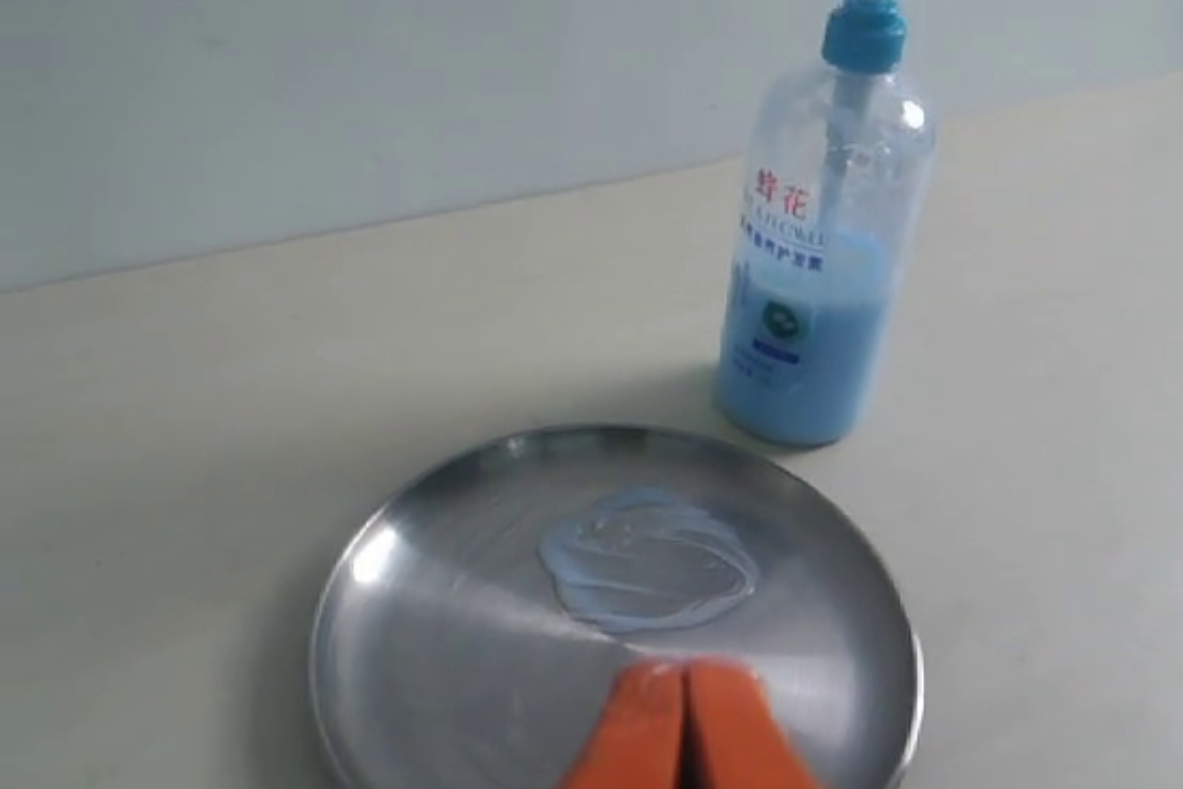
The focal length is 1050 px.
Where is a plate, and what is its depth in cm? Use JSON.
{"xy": [429, 665], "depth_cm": 44.6}
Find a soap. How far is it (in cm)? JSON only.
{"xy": [648, 558], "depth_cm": 50.2}
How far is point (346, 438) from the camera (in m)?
0.544
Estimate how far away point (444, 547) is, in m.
0.491
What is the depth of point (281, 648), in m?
0.447
